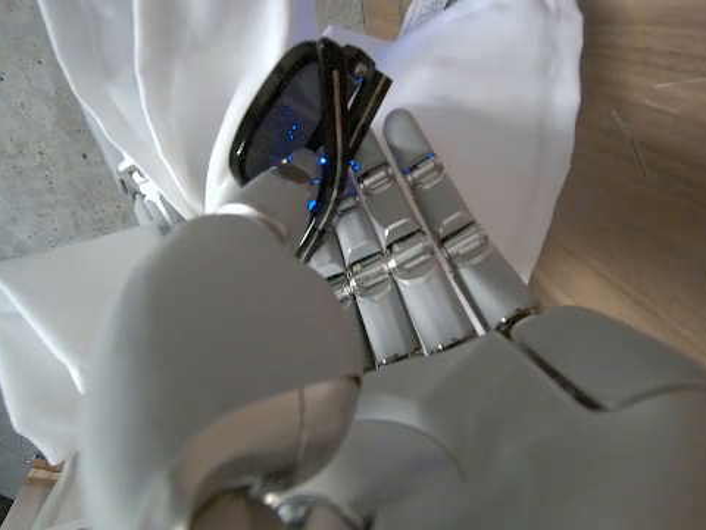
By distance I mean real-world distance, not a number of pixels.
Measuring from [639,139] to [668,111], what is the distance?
0.017 m

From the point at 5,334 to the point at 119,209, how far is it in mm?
713

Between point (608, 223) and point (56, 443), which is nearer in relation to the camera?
point (56, 443)

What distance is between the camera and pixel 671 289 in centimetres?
16.9

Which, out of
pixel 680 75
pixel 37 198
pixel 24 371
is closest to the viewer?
pixel 24 371

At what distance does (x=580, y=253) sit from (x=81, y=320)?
0.281m

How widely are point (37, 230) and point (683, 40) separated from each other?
0.971m

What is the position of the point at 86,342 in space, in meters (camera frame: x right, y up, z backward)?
(-0.098, -0.026, -0.120)

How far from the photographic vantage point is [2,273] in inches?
4.34

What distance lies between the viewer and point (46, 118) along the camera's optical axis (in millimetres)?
593

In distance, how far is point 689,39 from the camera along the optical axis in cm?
13.8

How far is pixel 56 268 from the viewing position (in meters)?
0.123

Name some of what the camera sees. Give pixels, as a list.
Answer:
- white cloth (483,102)
- dark folded glasses (312,102)

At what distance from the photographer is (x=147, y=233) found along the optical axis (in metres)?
0.155

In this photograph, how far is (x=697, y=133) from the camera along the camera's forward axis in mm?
143

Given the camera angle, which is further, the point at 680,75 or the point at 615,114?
the point at 615,114

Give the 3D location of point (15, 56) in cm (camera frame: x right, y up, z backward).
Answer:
(-54.4, 30.8, -54.2)

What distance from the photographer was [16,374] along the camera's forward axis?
11.9 centimetres
